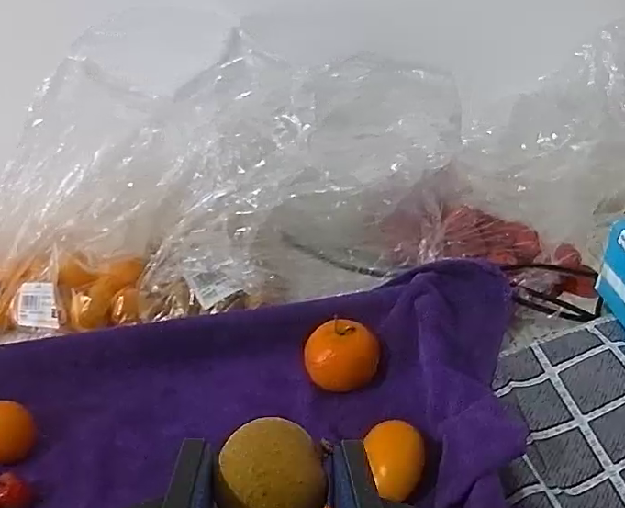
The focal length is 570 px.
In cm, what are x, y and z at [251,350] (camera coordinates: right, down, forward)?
(-3.9, 6.1, 35.4)

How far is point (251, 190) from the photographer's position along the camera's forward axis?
379mm

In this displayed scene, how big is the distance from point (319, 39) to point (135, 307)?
0.874ft

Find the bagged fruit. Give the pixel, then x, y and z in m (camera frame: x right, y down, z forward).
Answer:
(70, 293), at (-0.190, 0.028, 0.416)

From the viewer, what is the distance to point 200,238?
1.281ft

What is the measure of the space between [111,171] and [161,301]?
4.71 inches

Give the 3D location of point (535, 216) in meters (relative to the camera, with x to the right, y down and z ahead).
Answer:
(0.175, -0.032, 0.420)

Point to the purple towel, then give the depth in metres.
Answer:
(132, 385), 0.352 metres

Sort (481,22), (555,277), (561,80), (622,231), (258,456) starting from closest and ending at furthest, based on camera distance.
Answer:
(258,456) < (622,231) < (555,277) < (561,80) < (481,22)

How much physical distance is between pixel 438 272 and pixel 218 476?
27.3cm

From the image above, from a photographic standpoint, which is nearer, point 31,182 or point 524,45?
point 31,182

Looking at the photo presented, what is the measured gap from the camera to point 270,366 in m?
0.348

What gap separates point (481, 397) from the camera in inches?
10.12

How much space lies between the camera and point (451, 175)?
1.442ft

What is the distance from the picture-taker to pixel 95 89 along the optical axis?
37.8cm

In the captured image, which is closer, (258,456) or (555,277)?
(258,456)

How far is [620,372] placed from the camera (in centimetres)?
28.2

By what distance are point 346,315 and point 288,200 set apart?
83 millimetres

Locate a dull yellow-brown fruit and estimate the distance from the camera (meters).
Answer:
[271, 475], 0.105 meters

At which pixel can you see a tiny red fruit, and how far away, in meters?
[13, 492], 0.258 meters

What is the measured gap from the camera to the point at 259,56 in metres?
0.446
